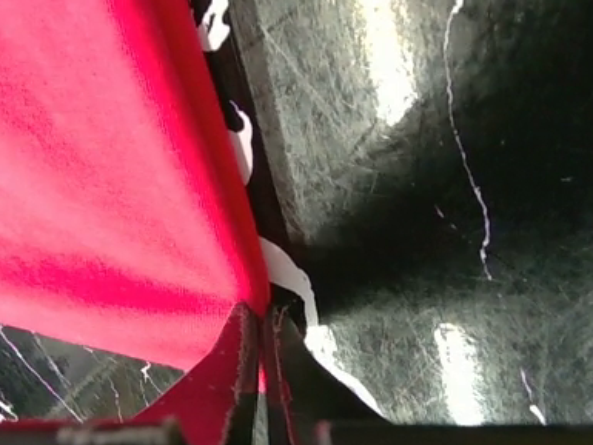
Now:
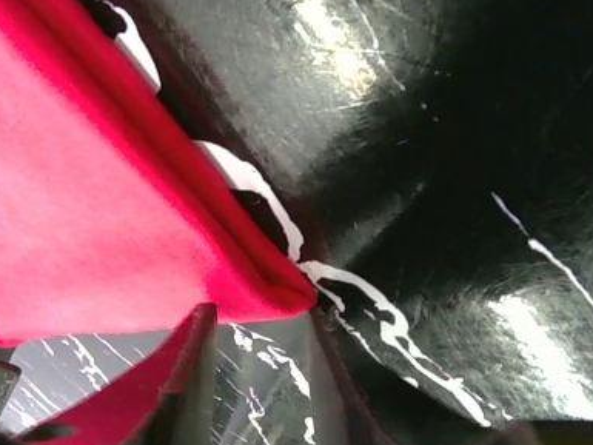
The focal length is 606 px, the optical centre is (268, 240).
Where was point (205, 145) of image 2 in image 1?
[265, 242]
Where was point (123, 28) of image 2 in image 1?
[237, 128]
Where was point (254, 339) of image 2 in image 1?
hidden
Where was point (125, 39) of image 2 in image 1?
[233, 136]
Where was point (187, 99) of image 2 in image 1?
[270, 204]
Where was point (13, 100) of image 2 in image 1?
[77, 141]
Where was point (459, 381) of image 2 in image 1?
out of view
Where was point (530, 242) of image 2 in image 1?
[531, 406]
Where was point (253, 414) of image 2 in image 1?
out of view
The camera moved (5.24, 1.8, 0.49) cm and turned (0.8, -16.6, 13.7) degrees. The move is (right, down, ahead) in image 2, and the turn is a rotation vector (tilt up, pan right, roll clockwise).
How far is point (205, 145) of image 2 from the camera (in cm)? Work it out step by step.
Same point in image 1: (265, 242)
Lens distortion: small
Without the rotation = (265, 242) rotated by (-0.8, 16.6, -13.7) degrees = (445, 230)
Shift in x = 445 - 205 = 240 px
Pixels from centre = 445 - 268 = 177 px
Depth = (focal length * move right - pixels from centre * move ahead) / shift = (606 * 5.24 - 177 * 0.49) / 240 = (3175.44 - 86.73) / 240 = 3088.71 / 240 = 12.9 cm
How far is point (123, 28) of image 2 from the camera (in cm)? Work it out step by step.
Same point in image 1: (237, 128)
Lens distortion: small
Without the rotation = (237, 128) rotated by (-0.8, 16.6, -13.7) degrees = (388, 124)
Shift in x = 388 - 123 = 265 px
Pixels from centre = 388 - 268 = 120 px
Depth = (focal length * move right - pixels from centre * move ahead) / shift = (606 * 5.24 - 120 * 0.49) / 265 = (3175.44 - 58.8) / 265 = 3116.64 / 265 = 11.8 cm
